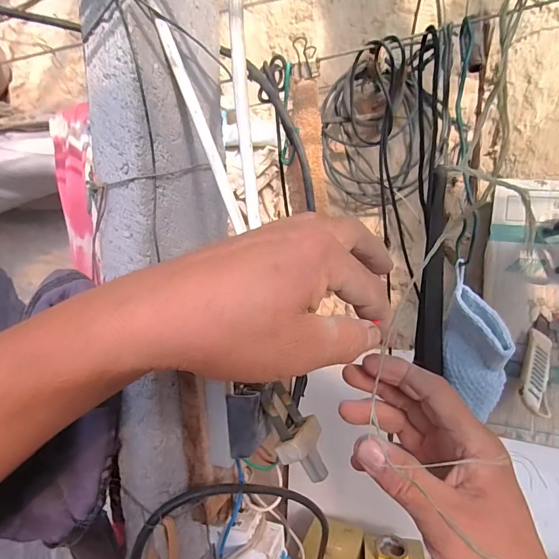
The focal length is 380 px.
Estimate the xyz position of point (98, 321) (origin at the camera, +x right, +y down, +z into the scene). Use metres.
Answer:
(-0.071, 0.016, 0.150)

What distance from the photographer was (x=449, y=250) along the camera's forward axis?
756mm

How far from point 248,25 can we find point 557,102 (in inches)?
27.70

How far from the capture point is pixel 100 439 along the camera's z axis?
0.317 metres

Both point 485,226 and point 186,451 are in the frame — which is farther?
point 485,226

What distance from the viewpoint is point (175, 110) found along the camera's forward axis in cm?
32.3

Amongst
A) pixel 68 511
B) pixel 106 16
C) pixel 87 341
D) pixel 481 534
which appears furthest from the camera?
pixel 68 511

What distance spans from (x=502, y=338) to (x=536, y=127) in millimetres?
538

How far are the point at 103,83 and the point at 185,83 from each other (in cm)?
6.5

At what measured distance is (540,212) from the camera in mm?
664

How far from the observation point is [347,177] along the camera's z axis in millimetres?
772

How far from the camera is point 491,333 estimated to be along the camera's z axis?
34.5 centimetres

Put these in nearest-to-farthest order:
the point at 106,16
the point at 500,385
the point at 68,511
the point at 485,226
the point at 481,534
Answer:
the point at 481,534 → the point at 106,16 → the point at 68,511 → the point at 500,385 → the point at 485,226

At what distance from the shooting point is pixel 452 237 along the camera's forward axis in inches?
29.13

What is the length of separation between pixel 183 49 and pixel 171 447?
0.343m

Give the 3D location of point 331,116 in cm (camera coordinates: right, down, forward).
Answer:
(10.0, -31.6, 74.4)

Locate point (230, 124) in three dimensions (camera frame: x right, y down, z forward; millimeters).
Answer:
(-108, -341, 846)

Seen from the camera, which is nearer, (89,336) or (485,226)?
(89,336)

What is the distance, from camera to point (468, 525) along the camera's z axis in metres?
0.194

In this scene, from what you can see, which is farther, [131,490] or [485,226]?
[485,226]

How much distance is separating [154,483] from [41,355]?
22.1 cm

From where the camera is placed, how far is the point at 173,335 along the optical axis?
0.154 metres

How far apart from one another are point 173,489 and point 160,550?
0.045 meters
